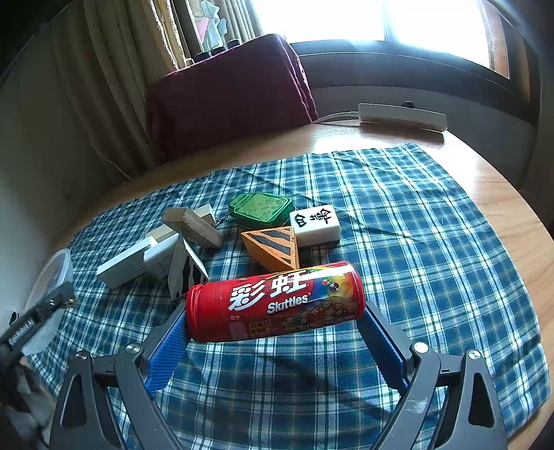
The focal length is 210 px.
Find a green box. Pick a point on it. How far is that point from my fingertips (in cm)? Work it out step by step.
Where the fingertips would meet: pixel (279, 301), depth ≈ 12.9 cm
Green box: pixel (255, 210), depth ≈ 19.4 cm
Ahead = object depth - fingertip depth = 19.4 - 12.9 = 6.5 cm
Right of the fingertips ≈ -2.2 cm
Down from the fingertips ≈ -6.6 cm
Total distance = sqrt(ahead^2 + right^2 + down^2) = sqrt(6.5^2 + (-2.2)^2 + (-6.6)^2) = 9.5 cm
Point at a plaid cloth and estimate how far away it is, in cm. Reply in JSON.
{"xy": [428, 257], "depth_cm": 14.1}
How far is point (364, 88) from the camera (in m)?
0.481
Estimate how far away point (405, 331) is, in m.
0.111
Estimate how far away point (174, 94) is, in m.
0.411
